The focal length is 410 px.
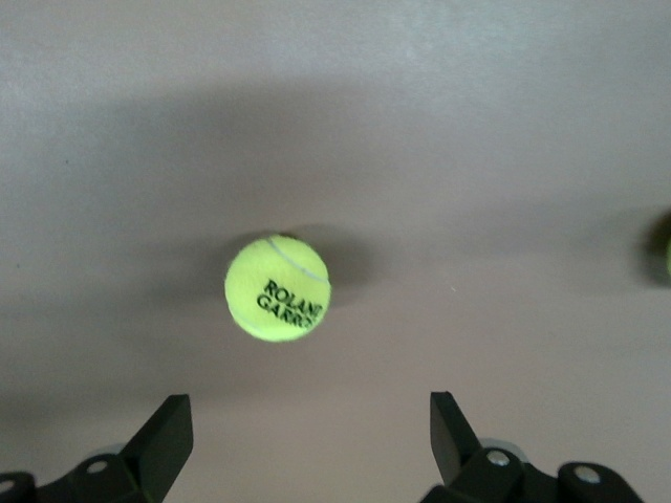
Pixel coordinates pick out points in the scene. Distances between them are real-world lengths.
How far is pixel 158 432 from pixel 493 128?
0.244m

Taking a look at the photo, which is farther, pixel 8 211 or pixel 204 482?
pixel 204 482

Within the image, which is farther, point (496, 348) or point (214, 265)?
point (496, 348)

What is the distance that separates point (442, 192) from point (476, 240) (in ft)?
0.146

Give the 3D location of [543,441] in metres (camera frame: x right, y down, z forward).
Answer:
(0.186, 0.171, 0.363)

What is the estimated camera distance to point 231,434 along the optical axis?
36.0 centimetres

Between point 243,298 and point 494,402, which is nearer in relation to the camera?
point 243,298

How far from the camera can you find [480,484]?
9.4 centimetres

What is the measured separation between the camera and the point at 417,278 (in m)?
0.299

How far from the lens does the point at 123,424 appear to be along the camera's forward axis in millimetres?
357

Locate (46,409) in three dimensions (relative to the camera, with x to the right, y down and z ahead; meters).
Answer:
(-0.254, 0.136, 0.350)

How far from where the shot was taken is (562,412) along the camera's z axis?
0.350 metres

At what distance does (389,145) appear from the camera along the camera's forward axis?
0.262 m

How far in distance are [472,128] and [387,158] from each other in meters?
0.057

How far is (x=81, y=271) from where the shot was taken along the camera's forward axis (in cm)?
29.8

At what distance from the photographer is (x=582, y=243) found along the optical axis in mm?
288

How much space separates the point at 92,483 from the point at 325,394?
0.258 metres

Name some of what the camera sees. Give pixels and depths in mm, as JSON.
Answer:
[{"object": "yellow-green tennis ball", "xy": [277, 288], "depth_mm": 238}]
